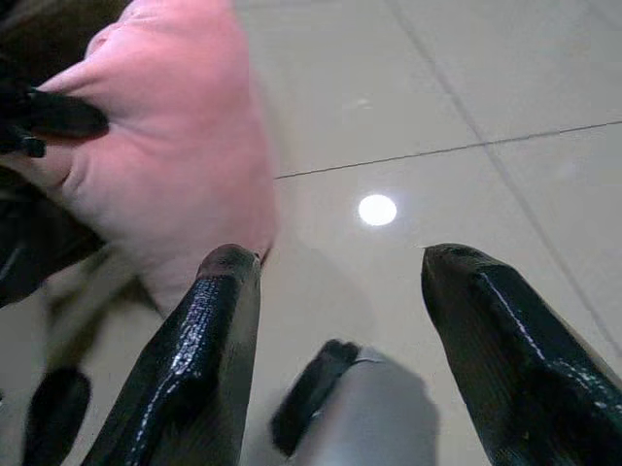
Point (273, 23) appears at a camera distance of 869 millimetres.
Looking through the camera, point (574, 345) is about 59 millimetres away.
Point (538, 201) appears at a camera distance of 681 millimetres.
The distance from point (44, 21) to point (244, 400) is 408 millimetres.
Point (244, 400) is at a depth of 78 millimetres.
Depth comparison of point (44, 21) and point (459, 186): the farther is point (459, 186).
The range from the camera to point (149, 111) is 317 millimetres.
